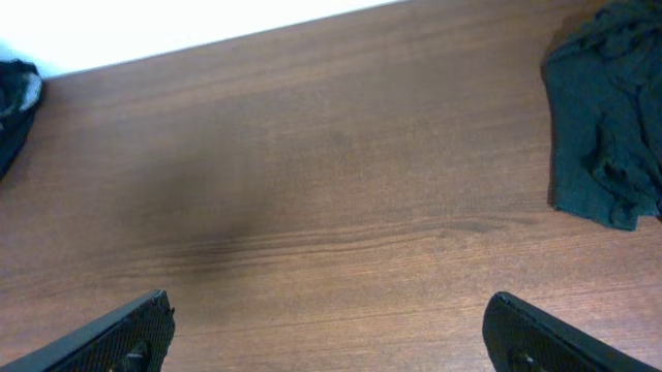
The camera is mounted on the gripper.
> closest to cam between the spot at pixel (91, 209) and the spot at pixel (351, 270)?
Going with the spot at pixel (351, 270).
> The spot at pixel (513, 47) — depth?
The camera is 48.6 cm from the spot at pixel (513, 47).
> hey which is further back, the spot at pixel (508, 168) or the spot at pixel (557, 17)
I think the spot at pixel (557, 17).
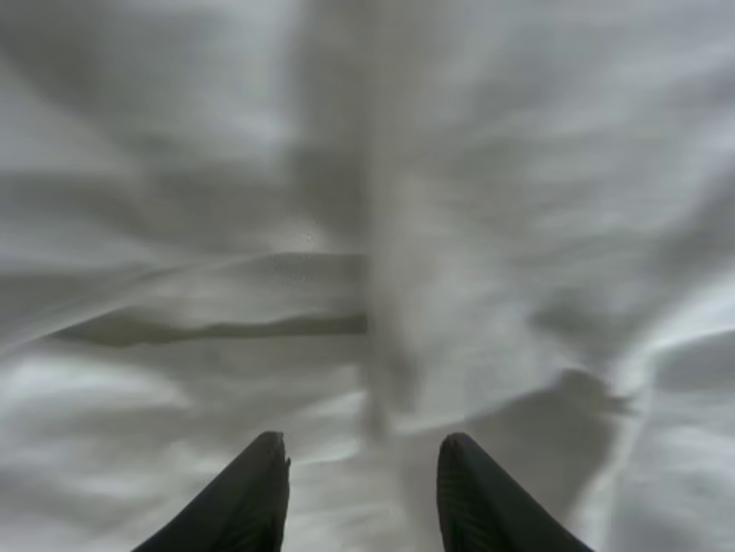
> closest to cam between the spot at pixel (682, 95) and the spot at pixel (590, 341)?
Going with the spot at pixel (682, 95).
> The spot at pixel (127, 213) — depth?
The camera is 11.4 cm from the spot at pixel (127, 213).
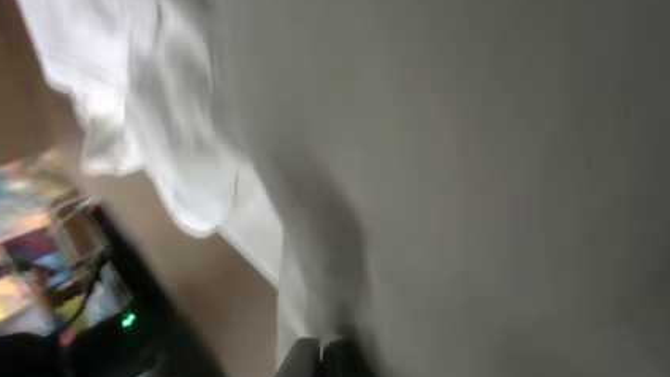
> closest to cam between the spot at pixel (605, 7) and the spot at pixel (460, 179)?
Going with the spot at pixel (605, 7).
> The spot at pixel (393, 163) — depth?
The camera is 11.1 cm from the spot at pixel (393, 163).
